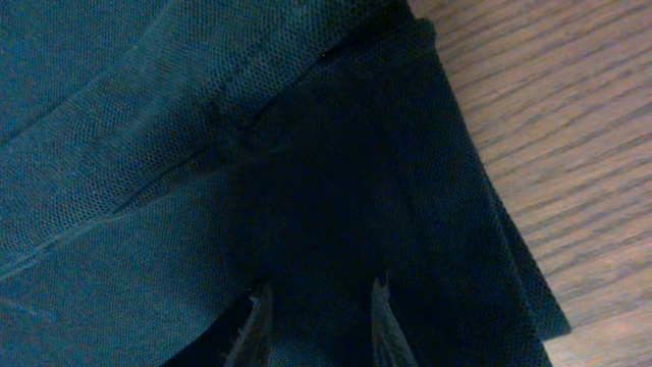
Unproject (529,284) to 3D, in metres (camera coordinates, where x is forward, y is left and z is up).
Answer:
(0.089, -0.056, -0.028)

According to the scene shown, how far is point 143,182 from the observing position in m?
0.098

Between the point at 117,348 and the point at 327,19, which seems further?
the point at 117,348

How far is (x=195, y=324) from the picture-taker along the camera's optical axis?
0.106 metres

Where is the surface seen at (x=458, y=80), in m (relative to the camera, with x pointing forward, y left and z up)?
(0.089, -0.037, 0.028)

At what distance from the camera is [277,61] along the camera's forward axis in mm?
87

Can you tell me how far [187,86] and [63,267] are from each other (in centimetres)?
7.4

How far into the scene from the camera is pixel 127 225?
0.103 metres

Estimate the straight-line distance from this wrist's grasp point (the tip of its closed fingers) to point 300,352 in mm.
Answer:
20

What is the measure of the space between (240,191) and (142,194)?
0.031 meters

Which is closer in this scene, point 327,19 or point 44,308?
point 327,19

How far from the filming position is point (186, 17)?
90 millimetres

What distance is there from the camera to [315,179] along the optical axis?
0.095 m

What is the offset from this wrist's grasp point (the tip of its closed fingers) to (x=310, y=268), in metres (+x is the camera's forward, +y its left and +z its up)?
(0.003, 0.004, 0.009)

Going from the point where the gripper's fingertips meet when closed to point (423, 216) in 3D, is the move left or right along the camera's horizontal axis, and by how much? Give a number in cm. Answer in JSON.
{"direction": "right", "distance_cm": 2.8}

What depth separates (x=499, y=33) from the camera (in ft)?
0.284

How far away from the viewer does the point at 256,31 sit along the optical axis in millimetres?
87

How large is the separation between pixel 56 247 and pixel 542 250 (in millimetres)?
149

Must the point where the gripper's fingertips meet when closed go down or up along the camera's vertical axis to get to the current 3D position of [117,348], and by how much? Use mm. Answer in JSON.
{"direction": "down", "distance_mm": 21}

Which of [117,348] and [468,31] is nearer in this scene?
[468,31]

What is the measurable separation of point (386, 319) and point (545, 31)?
85mm

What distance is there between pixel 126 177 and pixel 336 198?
0.205ft

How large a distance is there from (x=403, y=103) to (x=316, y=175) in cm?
3.1

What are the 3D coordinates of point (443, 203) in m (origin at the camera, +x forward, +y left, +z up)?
(0.089, -0.033, -0.006)

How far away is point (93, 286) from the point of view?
4.21 inches
